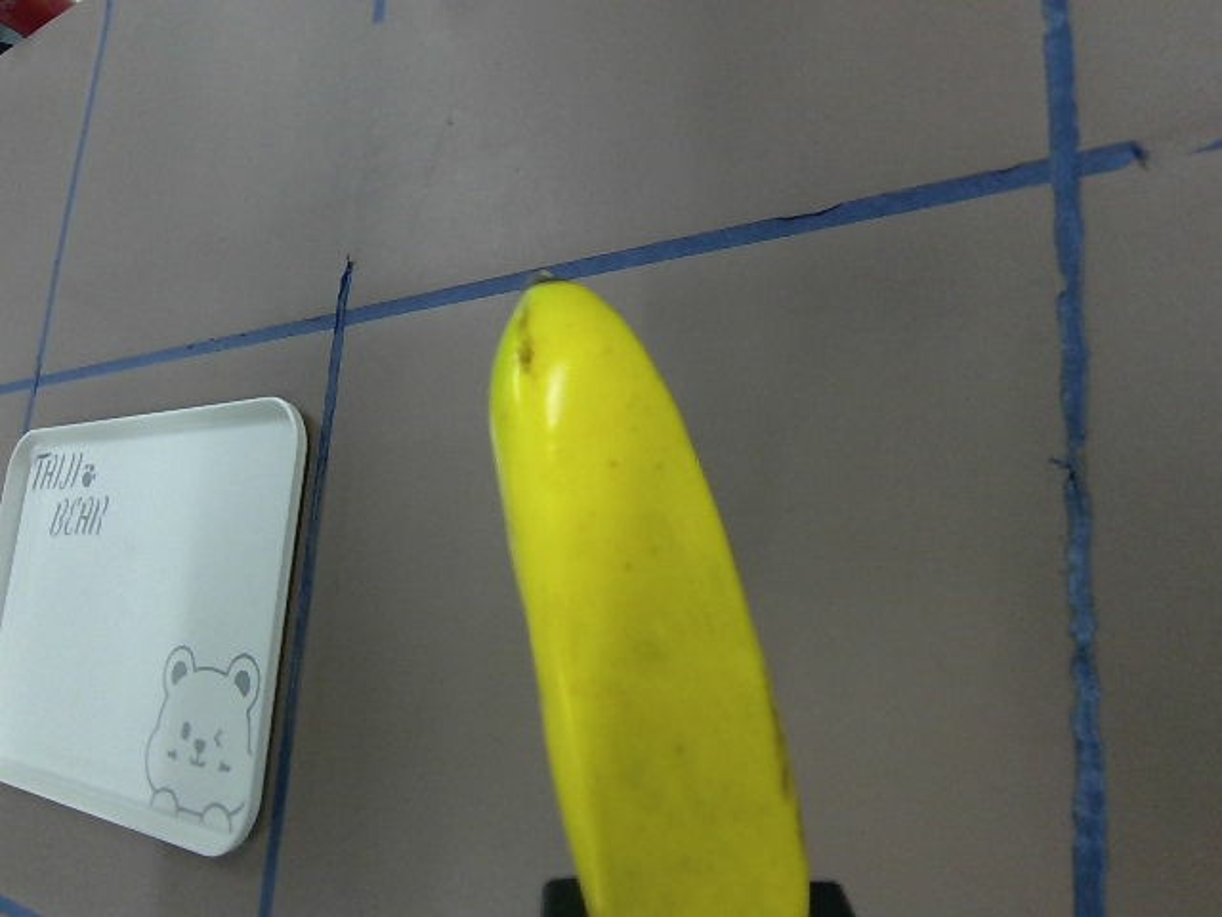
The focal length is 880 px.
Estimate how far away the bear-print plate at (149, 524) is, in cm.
58.5
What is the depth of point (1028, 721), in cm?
29.7
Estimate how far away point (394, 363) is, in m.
0.509
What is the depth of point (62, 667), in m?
0.646
